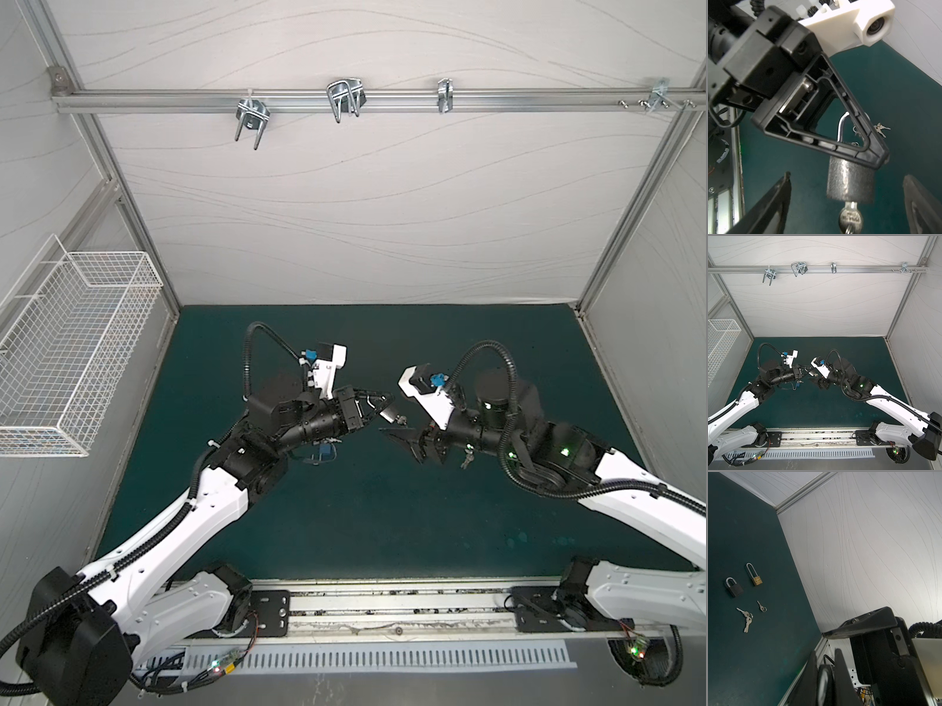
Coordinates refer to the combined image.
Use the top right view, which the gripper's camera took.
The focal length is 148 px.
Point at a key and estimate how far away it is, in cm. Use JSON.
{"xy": [851, 219], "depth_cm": 9.4}
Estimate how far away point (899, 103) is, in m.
0.53
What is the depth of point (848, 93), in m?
0.10
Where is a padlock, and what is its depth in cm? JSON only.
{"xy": [851, 180], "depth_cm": 9.4}
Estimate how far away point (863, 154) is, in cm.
9.6
